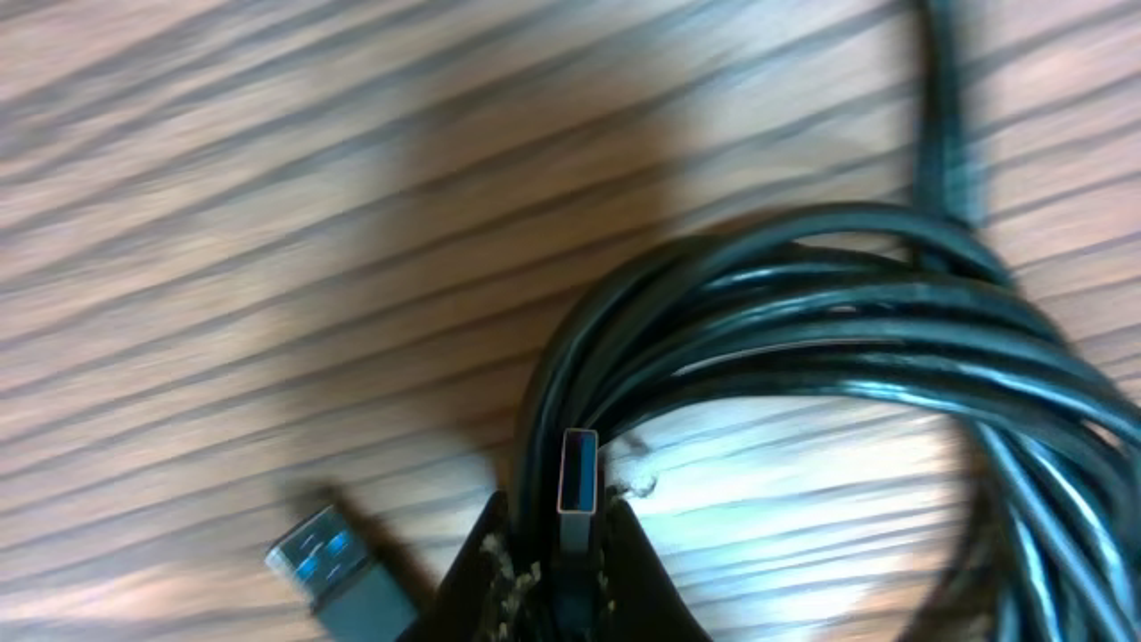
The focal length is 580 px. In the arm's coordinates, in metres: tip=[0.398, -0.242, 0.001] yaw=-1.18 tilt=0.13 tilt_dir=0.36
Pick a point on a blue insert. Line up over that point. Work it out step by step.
Blue insert: pixel (580, 480)
Spot straight below the gripper: (567, 527)
Offset right in the picture ≈ 0.002 m
Offset up in the picture ≈ 0.019 m
Picture right, in the arm's axes = (cos(yaw), sin(yaw)) = (cos(-1.18), sin(-1.18)) = (0.381, -0.925)
Picture up, in the arm's axes = (-sin(yaw), cos(yaw)) = (0.925, 0.381)
Move = offset right × picture right + offset up × picture up = 0.002 × (0.381, -0.925) + 0.019 × (0.925, 0.381) = (0.018, 0.005) m
Goal = tip + move = (0.398, -0.242) + (0.018, 0.005) = (0.416, -0.237) m
Length of the move = √(0.018² + 0.005²) = 0.019 m
Lined up before moving (within 0.02 m)? 0.019 < 0.02, so yes
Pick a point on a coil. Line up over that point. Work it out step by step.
Coil: pixel (803, 330)
Spot straight below the gripper: (567, 527)
Offset right in the picture ≈ 0.034 m
Offset up in the picture ≈ 0.035 m
Picture right, in the arm's axes = (cos(yaw), sin(yaw)) = (cos(-1.18), sin(-1.18)) = (0.381, -0.925)
Picture up, in the arm's axes = (-sin(yaw), cos(yaw)) = (0.925, 0.381)
Move = offset right × picture right + offset up × picture up = 0.034 × (0.381, -0.925) + 0.035 × (0.925, 0.381) = (0.045, -0.018) m
Goal = tip + move = (0.398, -0.242) + (0.045, -0.018) = (0.443, -0.260) m
Length of the move = √(0.045² + (-0.018)²) = 0.048 m
Lined up before moving (within 0.02 m)? 0.048 ≥ 0.02, so no
